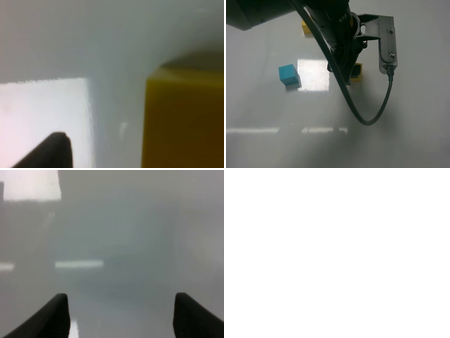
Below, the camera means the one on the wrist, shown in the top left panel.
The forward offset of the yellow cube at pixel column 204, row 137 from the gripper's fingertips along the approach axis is 1.7 centimetres.
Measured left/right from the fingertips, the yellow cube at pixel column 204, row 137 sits 1.2 centimetres to the right.
